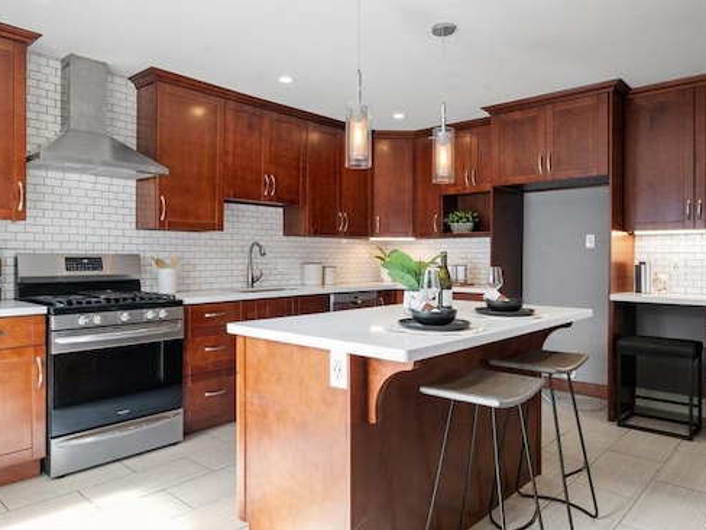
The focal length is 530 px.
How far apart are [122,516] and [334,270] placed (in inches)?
133

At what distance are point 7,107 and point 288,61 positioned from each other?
5.71ft

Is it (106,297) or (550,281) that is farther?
(550,281)

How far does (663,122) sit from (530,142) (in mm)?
988

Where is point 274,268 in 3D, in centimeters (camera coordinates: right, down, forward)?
(-76, 3, 510)

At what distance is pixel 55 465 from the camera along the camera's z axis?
9.87 ft

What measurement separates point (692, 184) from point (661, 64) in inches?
37.3

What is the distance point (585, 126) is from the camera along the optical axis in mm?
4191

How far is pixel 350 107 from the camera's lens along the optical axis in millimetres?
2594

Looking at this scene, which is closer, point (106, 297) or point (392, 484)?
point (392, 484)

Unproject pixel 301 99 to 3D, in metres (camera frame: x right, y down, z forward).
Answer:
(-0.44, -1.42, 4.56)

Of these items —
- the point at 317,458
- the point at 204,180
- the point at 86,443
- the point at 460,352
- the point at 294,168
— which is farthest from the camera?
the point at 294,168

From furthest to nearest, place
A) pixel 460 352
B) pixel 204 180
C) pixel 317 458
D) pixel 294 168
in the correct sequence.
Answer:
pixel 294 168
pixel 204 180
pixel 460 352
pixel 317 458

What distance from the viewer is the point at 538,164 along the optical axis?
175 inches

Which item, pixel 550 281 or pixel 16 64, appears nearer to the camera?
pixel 16 64

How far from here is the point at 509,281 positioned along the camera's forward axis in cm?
511

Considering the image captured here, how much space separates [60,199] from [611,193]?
13.2ft

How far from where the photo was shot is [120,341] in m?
3.26

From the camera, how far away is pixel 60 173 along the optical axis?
12.0 ft

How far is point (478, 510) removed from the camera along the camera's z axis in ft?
8.39

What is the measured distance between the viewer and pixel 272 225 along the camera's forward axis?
16.7 ft

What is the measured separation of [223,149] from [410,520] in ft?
10.4

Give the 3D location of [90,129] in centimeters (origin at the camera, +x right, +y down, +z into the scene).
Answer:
(-178, -92, 361)
